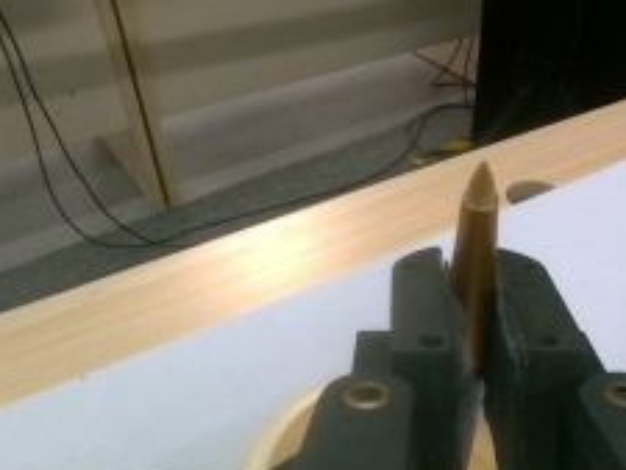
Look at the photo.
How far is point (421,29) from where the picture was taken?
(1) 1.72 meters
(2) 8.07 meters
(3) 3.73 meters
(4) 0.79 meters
1
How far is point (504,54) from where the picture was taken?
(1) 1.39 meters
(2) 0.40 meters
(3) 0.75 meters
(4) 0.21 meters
1
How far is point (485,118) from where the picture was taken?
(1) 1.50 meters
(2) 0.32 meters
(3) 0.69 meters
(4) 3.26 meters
1
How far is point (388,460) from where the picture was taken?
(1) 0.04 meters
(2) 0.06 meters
2
